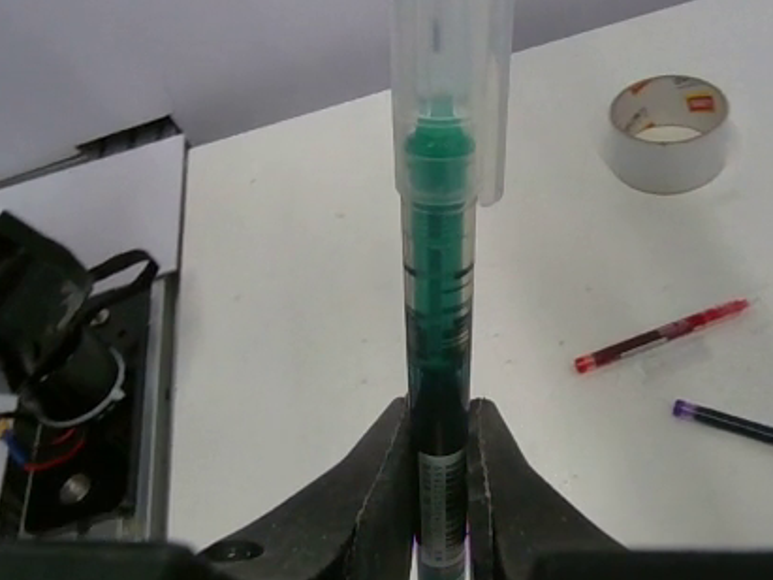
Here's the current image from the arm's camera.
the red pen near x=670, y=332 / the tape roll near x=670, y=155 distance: 135 millimeters.
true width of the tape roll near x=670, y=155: 85 millimeters.
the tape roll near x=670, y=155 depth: 513 millimeters.
